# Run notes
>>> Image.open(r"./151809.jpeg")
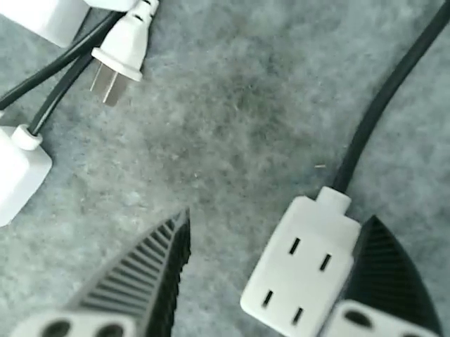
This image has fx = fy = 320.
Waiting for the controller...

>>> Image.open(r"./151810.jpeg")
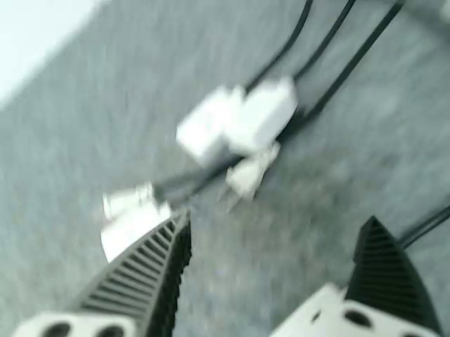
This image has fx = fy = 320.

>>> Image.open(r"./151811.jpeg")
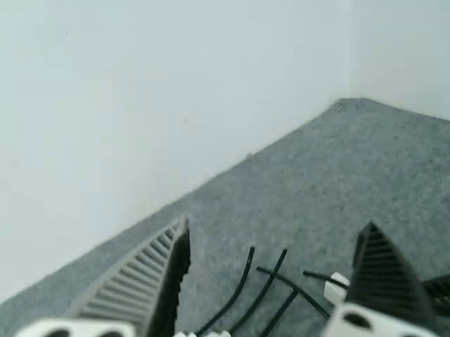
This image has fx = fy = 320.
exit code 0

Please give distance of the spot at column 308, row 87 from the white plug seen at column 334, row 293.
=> roughly 426 millimeters
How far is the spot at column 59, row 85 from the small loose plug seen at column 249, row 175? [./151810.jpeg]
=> roughly 239 millimeters
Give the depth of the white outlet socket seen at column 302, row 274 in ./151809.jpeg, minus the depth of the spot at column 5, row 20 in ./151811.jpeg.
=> -204 millimeters
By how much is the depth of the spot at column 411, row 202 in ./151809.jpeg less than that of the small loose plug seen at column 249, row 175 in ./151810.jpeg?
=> 89 millimeters
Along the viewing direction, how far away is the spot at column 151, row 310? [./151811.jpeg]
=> roughly 79 millimeters
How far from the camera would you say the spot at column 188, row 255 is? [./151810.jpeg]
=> roughly 118 millimeters
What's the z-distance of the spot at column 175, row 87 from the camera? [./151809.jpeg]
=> roughly 142 millimeters
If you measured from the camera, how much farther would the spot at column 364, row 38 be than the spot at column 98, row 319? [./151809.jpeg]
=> roughly 50 millimeters
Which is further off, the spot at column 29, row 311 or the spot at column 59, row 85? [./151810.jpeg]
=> the spot at column 59, row 85
